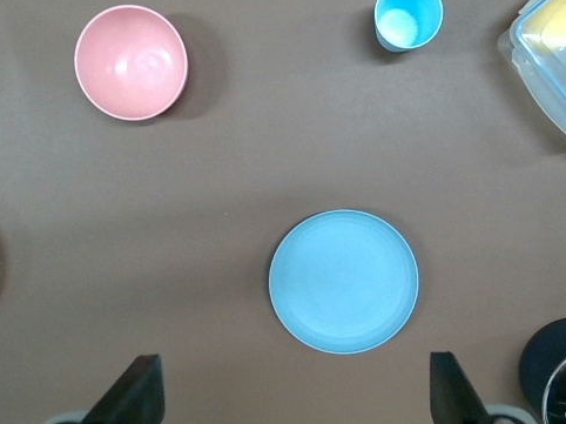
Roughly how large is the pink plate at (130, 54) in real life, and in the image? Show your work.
True span: about 13.2 cm
Opposite edges: (112, 8), (149, 117)
Apparent span = sqrt((149 - 112)^2 + (117 - 8)^2) = 115 px
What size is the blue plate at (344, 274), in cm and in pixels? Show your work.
True span: about 20.0 cm
Opposite edges: (269, 281), (417, 281)
Apparent span = 417 - 269 = 148 px
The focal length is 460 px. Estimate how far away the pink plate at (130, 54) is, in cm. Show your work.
Depth = focal length * true span / apparent span = 460 * 13.2 / 115 = 52.8 cm
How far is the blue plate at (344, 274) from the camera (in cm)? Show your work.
Depth = focal length * true span / apparent span = 460 * 20.0 / 148 = 62.2 cm
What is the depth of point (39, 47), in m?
0.587
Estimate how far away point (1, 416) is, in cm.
64.8
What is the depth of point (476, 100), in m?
0.595
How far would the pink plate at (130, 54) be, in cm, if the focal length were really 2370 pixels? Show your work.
Depth = focal length * true span / apparent span = 2370 * 13.2 / 115 = 272.0 cm
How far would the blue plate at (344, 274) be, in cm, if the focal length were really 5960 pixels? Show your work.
Depth = focal length * true span / apparent span = 5960 * 20.0 / 148 = 805.4 cm
